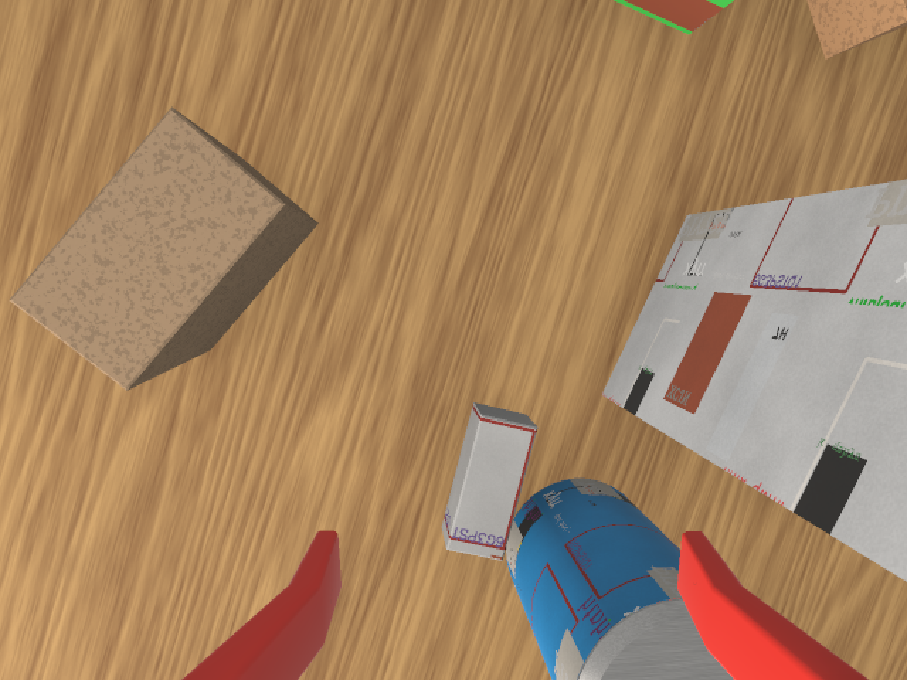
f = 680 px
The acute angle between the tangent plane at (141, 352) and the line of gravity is 90 degrees.
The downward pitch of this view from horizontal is 82 degrees.
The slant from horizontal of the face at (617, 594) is 90 degrees.
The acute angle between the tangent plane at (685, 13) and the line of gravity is 0 degrees.
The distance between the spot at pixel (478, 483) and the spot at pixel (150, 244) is 15.9 cm.
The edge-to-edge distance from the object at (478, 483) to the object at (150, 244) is 10.3 cm.
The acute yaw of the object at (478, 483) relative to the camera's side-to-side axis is 76 degrees.
